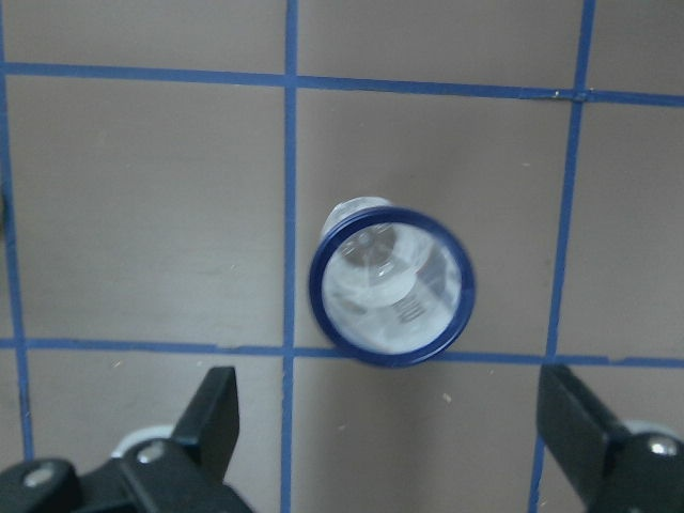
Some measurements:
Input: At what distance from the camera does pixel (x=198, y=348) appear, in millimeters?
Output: 447
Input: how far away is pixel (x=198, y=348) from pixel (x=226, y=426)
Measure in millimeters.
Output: 333
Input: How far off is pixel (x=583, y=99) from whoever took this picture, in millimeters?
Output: 420
